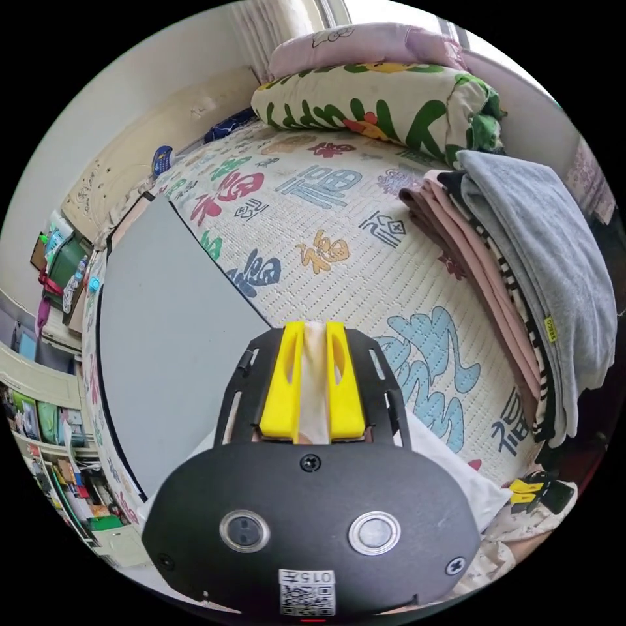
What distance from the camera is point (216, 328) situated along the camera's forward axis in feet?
1.414

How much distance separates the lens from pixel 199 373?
39.7cm

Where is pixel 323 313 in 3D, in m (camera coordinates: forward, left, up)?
(0.393, -0.015, 0.013)

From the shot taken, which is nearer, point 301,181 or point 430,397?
point 430,397

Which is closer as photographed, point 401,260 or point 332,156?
point 401,260

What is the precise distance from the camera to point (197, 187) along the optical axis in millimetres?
815

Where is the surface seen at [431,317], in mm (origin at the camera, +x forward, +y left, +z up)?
(355, -253, 5)

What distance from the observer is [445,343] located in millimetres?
331

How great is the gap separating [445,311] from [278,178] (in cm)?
81.1

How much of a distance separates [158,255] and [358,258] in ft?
2.803

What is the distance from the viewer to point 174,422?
1.188 ft

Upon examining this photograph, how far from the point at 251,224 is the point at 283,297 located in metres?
0.328

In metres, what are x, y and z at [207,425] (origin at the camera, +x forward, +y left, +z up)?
(0.350, 0.261, -0.253)

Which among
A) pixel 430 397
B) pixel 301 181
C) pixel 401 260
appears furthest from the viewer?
pixel 301 181

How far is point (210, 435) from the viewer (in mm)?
341

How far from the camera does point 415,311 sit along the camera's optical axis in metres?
0.363

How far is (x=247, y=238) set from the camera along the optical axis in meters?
0.528

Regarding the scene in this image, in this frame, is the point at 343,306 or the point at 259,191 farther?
the point at 259,191

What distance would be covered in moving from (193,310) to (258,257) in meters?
0.246

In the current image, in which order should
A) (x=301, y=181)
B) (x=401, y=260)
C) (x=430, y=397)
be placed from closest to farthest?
(x=430, y=397), (x=401, y=260), (x=301, y=181)

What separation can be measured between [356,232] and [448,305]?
31.2 cm

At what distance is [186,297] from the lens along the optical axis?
48.9 cm

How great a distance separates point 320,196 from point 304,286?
0.382 meters
